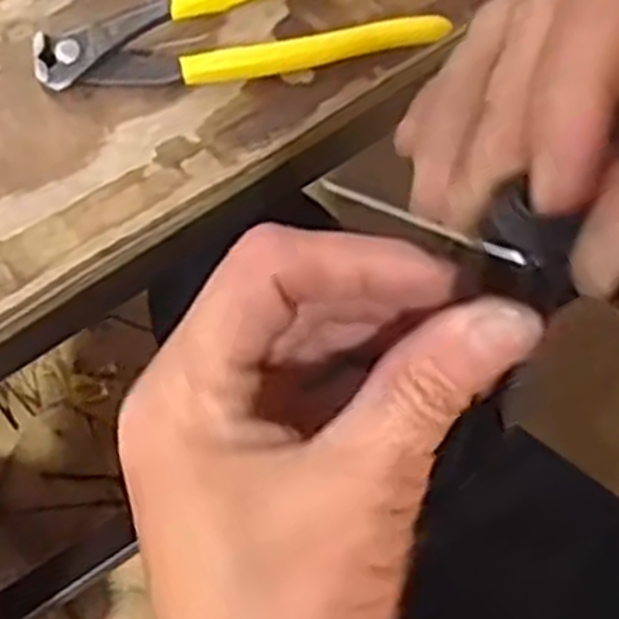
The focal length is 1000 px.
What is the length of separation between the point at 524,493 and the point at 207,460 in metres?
0.240

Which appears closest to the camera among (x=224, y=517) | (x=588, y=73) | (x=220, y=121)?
(x=588, y=73)

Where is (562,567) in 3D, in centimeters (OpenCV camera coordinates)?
(10.3, 10.6, 41.7)

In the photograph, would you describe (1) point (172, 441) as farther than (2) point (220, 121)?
No

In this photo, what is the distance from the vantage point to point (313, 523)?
0.212 meters

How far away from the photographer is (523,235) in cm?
20.0

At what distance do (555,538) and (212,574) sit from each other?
24.4 centimetres

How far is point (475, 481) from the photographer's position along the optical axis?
1.395 ft

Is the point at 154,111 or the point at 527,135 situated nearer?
the point at 527,135

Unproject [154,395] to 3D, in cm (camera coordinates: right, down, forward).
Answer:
(-3.4, 1.9, 21.6)

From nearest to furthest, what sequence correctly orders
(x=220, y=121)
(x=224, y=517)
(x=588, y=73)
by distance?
(x=588, y=73) < (x=224, y=517) < (x=220, y=121)

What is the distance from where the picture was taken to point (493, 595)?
42.1 cm

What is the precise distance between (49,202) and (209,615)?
22.9 cm

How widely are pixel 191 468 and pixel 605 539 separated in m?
0.271

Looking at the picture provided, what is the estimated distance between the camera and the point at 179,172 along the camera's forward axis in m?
0.398

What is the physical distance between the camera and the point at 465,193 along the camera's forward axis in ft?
0.681

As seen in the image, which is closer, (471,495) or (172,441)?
(172,441)

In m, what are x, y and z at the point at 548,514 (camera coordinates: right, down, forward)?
(0.099, 0.086, 0.425)

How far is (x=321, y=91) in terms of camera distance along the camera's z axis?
409 mm

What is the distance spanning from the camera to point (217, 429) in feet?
0.711

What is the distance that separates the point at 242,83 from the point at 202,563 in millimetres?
248

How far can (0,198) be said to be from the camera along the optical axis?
1.300 ft

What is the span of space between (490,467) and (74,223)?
202 mm
